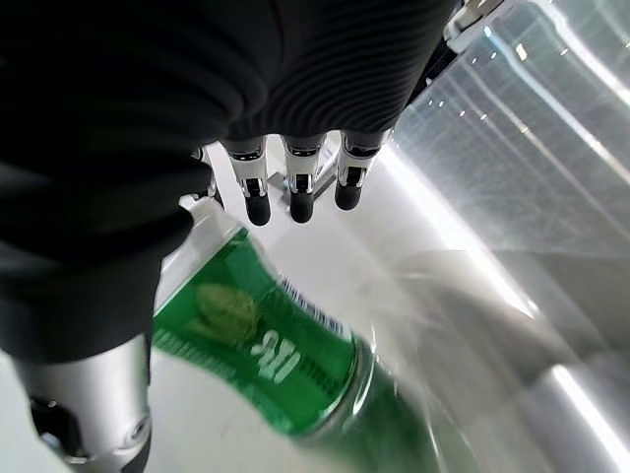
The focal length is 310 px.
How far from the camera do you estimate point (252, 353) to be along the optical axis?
0.360 ft

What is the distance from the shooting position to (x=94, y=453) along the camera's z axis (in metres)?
0.06

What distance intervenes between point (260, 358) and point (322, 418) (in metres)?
0.03

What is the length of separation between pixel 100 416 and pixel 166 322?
0.04 meters

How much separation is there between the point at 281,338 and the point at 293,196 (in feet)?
0.22

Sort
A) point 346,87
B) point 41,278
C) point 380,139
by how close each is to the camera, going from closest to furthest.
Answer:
point 41,278 → point 346,87 → point 380,139

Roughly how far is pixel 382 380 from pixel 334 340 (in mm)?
40

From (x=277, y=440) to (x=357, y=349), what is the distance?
0.10 m

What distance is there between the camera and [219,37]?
0.05m

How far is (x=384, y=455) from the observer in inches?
5.89

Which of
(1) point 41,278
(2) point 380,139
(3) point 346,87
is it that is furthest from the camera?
(2) point 380,139

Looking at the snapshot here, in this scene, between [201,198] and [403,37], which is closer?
[403,37]

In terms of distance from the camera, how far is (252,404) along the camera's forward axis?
4.53 inches

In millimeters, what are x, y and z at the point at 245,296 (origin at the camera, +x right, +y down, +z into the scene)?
(-20, 16, 112)

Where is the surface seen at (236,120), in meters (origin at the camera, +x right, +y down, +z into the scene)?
(-0.015, -0.030, 0.072)

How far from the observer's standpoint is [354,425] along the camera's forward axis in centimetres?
13.8

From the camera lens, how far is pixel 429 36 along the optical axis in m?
0.06

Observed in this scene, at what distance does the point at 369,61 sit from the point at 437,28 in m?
0.01

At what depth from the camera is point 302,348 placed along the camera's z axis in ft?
0.38

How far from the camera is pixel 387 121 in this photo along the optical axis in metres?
0.09

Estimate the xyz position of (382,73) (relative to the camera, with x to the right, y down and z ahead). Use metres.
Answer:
(0.019, -0.040, 0.071)

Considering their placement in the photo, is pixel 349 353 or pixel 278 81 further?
pixel 349 353

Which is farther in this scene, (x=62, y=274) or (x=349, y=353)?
(x=349, y=353)
